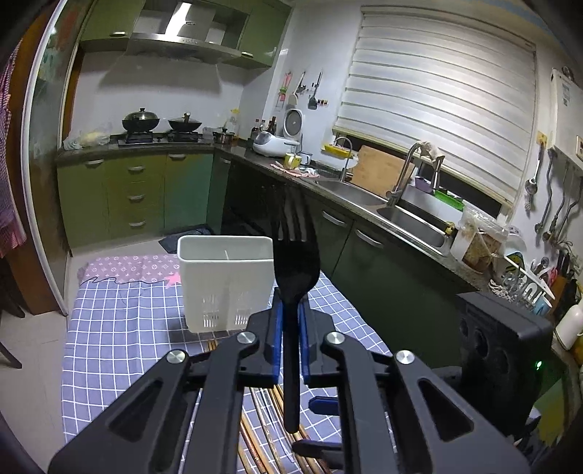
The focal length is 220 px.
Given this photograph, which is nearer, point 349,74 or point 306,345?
point 306,345

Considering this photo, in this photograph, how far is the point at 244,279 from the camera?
1.006ft

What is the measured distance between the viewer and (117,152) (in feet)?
3.61

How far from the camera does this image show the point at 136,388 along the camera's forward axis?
47 mm

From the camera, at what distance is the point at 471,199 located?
1.00m

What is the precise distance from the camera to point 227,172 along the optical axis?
154.6 centimetres

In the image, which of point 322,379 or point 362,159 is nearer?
point 322,379

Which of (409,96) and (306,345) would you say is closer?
(306,345)

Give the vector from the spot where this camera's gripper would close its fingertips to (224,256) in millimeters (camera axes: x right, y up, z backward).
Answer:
(-99, 9, -206)

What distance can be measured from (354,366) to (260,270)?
25.2 cm

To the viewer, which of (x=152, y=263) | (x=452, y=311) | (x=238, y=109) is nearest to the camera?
(x=152, y=263)

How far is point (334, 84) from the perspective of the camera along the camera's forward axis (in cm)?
142.4

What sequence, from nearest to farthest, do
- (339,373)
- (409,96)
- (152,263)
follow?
(339,373)
(152,263)
(409,96)

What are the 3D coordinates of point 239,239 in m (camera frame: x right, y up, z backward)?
(-0.075, 0.000, -0.339)

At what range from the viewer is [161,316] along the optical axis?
0.34 meters

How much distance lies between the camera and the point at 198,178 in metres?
1.68

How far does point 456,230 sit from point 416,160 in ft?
1.81

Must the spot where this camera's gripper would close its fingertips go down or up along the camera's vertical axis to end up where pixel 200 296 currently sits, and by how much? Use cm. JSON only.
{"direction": "down", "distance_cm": 4.5}

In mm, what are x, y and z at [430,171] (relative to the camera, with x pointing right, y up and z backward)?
(922, 446, -1209)

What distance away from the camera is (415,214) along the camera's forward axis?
46.89 inches

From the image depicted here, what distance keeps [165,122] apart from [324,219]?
5.787ft

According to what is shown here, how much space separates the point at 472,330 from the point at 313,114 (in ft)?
6.02

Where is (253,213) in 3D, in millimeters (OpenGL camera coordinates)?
(-227, 171, -1413)

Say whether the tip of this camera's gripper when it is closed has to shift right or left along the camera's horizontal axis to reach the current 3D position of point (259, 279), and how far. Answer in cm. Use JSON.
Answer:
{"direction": "left", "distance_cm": 4.2}

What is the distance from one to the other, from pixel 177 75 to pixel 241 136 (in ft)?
3.12

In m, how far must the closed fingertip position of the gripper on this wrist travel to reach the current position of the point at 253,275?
0.19

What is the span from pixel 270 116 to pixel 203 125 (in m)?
0.69
